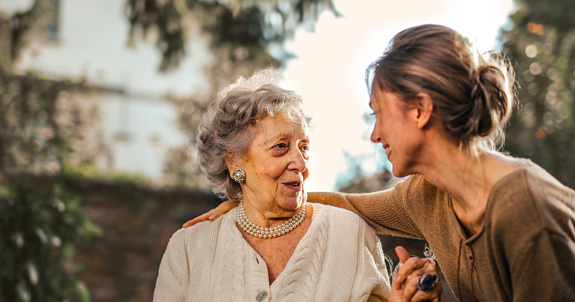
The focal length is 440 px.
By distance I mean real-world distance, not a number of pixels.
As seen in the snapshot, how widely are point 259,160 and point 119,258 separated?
181 inches

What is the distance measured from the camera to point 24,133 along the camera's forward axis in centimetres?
384

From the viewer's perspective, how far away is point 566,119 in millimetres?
4418

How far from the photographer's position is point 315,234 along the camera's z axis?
2121mm

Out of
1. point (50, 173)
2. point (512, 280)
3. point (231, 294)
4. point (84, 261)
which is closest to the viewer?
point (512, 280)

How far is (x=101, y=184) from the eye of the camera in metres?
5.96

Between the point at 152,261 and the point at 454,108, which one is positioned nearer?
the point at 454,108

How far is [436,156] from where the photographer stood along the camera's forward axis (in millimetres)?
1680

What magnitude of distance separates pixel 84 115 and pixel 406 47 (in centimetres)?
580

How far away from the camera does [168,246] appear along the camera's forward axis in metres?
2.28

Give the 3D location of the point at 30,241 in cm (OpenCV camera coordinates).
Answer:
(-208, 73, 355)

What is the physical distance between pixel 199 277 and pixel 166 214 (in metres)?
4.41

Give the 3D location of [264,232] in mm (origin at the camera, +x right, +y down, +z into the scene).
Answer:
(-117, 410, 2201)

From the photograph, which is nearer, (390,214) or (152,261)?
(390,214)

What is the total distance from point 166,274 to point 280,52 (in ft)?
11.8

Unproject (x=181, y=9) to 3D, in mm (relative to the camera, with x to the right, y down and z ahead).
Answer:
(-1209, -1615, 5020)

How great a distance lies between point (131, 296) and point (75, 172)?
2.27 m

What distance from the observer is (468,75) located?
1589mm

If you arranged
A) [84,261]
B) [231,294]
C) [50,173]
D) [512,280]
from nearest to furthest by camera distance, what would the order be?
[512,280]
[231,294]
[50,173]
[84,261]

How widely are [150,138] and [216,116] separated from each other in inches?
200

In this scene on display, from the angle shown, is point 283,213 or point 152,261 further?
point 152,261

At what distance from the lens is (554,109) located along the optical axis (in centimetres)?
449

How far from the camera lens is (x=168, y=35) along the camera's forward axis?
16.4 ft
